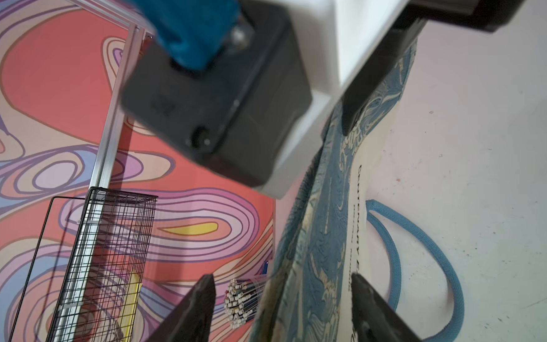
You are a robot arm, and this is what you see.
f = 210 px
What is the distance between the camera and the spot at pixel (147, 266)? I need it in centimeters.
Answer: 49.0 cm
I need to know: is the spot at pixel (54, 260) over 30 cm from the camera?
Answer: Yep
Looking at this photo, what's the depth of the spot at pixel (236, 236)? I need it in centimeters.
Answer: 62.5 cm
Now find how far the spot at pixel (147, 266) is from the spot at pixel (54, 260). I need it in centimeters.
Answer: 15.6 cm
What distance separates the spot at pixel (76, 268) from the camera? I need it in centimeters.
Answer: 38.5 cm
